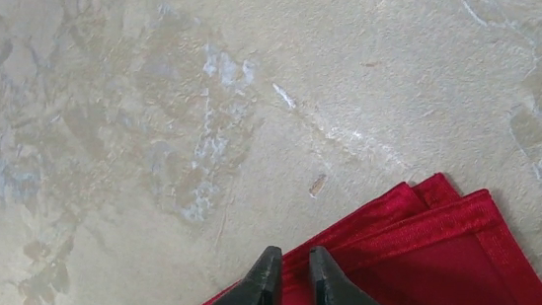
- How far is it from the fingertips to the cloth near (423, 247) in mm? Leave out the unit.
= 43
